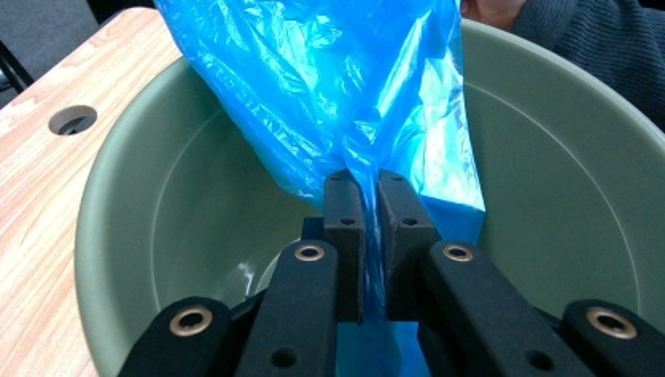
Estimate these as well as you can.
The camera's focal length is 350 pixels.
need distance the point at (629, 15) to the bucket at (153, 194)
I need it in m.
0.359 metres

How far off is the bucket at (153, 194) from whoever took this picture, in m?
0.137 metres

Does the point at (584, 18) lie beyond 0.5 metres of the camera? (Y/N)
N

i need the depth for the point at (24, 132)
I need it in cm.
37.7 centimetres

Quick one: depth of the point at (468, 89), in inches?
7.9 inches

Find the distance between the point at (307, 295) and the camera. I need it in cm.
6.0 centimetres

